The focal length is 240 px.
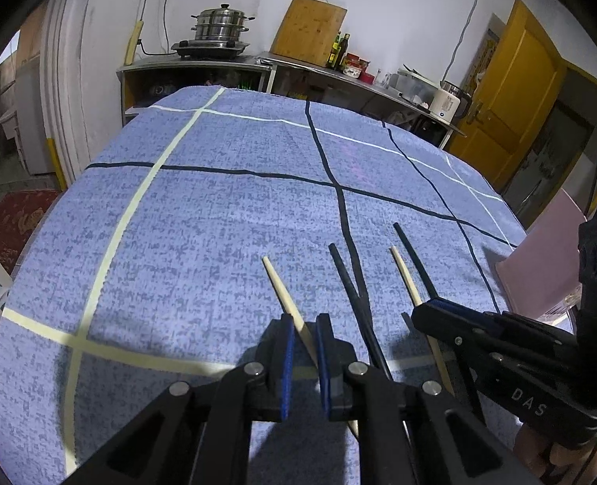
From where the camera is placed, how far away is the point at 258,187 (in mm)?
190

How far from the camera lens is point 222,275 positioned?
0.425ft

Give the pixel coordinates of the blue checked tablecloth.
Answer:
(210, 232)

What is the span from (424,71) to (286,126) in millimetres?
1578

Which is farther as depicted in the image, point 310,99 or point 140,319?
point 310,99

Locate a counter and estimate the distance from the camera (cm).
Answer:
[241, 62], 79.5 cm

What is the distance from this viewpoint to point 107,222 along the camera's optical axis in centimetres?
12.7

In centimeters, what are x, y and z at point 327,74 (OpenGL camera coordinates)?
(12.5, 73.9, -87.4)

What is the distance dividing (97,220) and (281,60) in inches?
44.50

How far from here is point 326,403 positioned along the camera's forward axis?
6.4cm

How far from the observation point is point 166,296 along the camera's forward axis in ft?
0.366

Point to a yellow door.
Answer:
(518, 102)

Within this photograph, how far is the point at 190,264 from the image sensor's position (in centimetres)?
12.8

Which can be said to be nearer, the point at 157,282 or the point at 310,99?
the point at 157,282

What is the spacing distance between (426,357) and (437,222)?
0.534 feet

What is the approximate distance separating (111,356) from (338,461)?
4.71 inches

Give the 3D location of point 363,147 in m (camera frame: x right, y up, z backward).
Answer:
(0.092, 0.137, -0.320)

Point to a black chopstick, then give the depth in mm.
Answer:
(348, 279), 153 mm

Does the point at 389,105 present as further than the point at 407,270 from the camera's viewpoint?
Yes

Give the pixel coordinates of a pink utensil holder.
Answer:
(541, 259)

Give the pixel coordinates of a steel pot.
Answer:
(220, 25)

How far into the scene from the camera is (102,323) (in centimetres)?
8.9

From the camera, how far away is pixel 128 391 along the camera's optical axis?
7.4 centimetres
